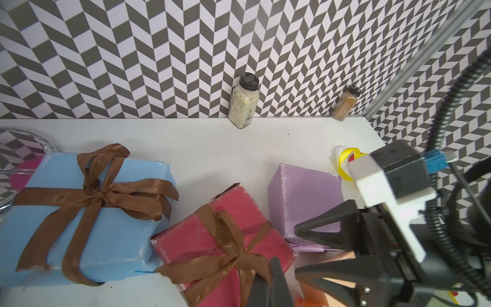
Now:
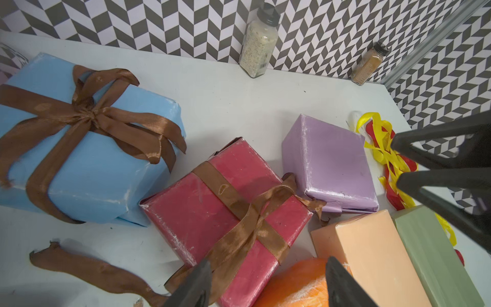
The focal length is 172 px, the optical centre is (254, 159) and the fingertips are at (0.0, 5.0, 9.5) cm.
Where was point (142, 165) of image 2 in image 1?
[148, 224]
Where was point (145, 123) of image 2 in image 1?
[144, 189]
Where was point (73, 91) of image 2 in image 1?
[83, 179]
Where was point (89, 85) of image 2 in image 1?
[93, 169]
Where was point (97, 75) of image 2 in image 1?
[97, 159]
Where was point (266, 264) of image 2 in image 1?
out of view
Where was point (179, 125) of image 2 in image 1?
[170, 181]
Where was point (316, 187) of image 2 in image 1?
[294, 233]
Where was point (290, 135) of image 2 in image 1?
[273, 181]
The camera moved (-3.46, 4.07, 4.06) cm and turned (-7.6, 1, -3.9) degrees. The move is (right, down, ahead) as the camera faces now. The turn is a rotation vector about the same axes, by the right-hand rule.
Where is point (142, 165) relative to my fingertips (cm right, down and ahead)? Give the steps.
Match in image 1: (148, 224)
Lens distortion: small, but non-square pixels can throw off triangulation
Depth ≈ 17.3 cm
Right of the camera ≈ -11.4 cm
Down from the camera ≈ 0.5 cm
Offset = (right, down, depth) − fingertips = (-11.4, 0.5, 17.3) − (0.0, 5.0, 9.5) = (-11.4, -4.5, 7.8) cm
Is that point where the fingertips would close? no
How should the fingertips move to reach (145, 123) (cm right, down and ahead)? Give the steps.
Match in image 1: (144, 189)
Lens distortion: small, but non-square pixels can throw off triangulation
Depth ≈ 18.2 cm
Right of the camera ≈ -11.7 cm
Down from the camera ≈ -3.6 cm
Offset = (right, down, depth) − fingertips = (-11.7, -3.6, 18.2) − (0.0, 5.0, 9.5) = (-11.7, -8.6, 8.7) cm
Is that point where the fingertips would close? no
